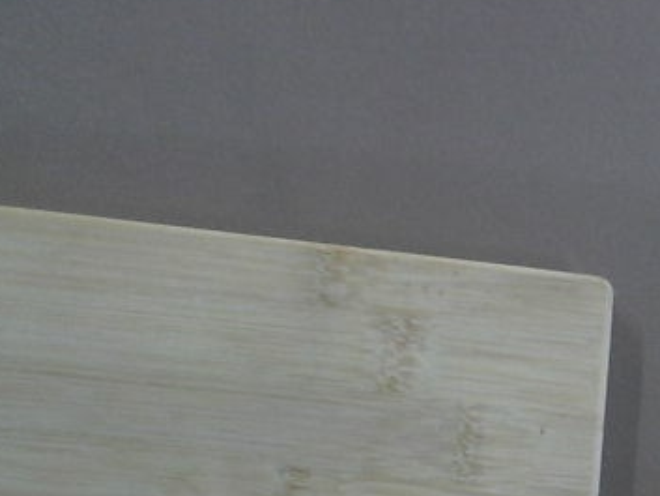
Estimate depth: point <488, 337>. 20.6 cm
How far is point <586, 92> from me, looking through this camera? 23.5 cm
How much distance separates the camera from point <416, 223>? 22.9 cm
